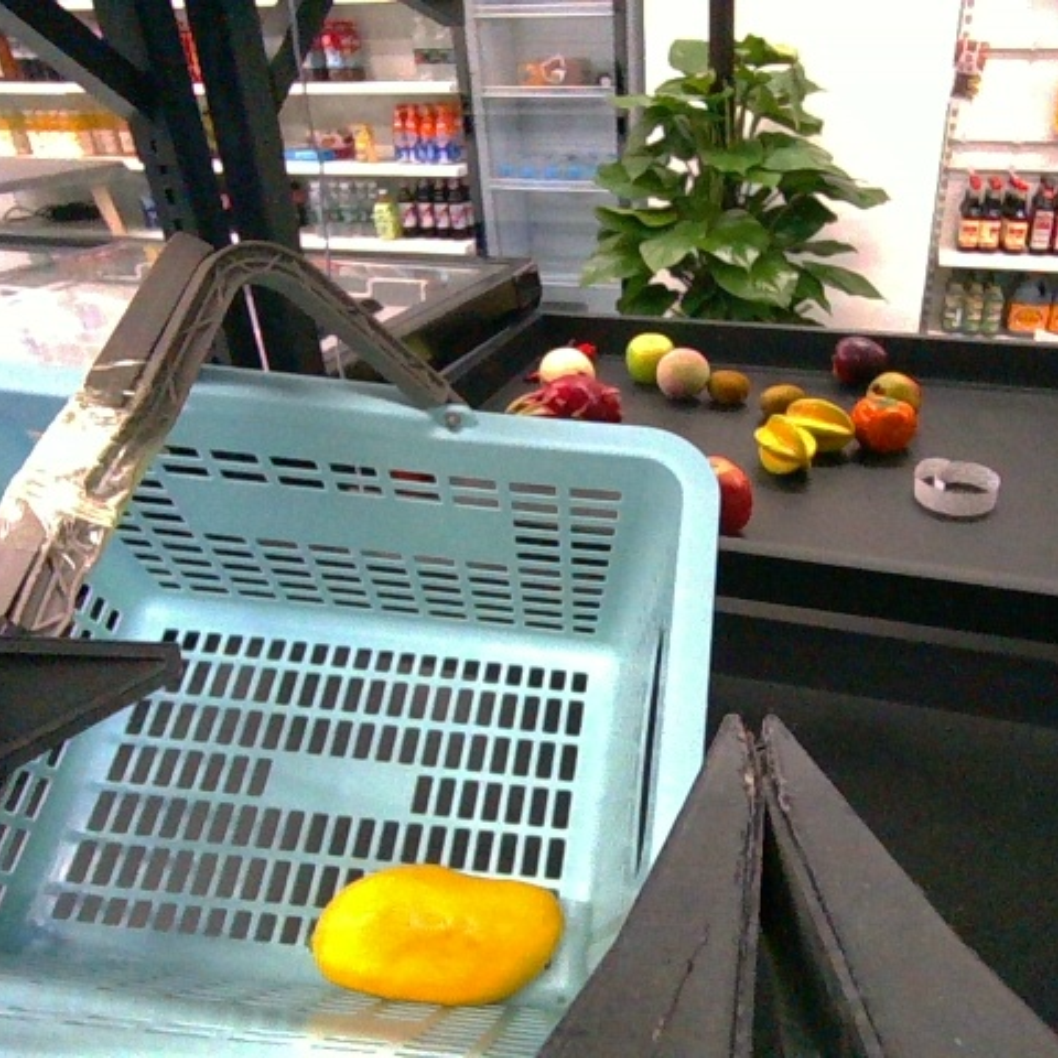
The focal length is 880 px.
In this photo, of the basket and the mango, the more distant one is the basket.
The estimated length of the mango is 12.0 cm.
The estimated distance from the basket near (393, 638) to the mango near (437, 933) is 19.1 cm.
